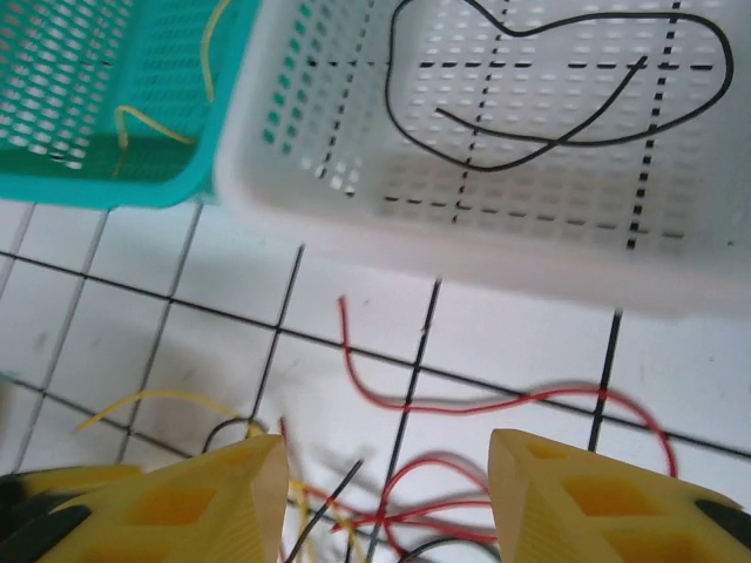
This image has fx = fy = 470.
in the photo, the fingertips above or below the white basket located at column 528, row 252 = below
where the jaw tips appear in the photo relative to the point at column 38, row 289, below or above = below
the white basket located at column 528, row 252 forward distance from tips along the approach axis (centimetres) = 8.5
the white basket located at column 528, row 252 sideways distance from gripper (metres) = 0.052 to the right
